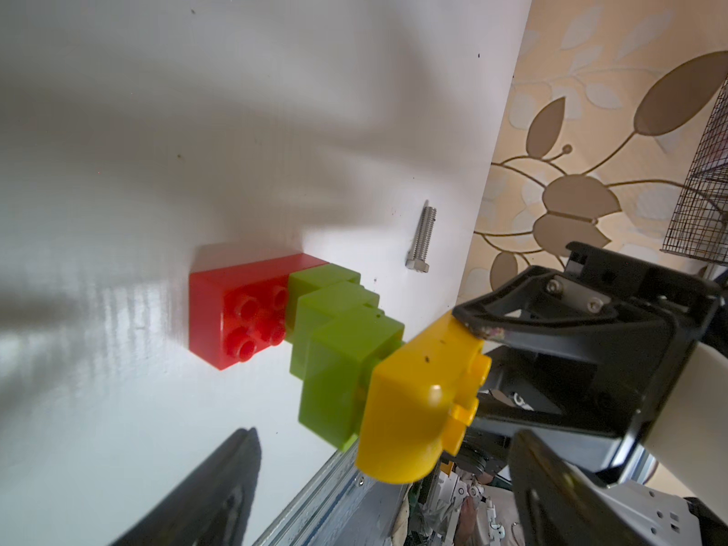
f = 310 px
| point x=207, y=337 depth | 11.9 cm |
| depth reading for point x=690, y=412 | 12.0 cm |
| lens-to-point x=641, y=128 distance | 50.5 cm |
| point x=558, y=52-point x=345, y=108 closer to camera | point x=345, y=108 |
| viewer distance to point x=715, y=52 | 44.7 cm |
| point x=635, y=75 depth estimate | 50.2 cm |
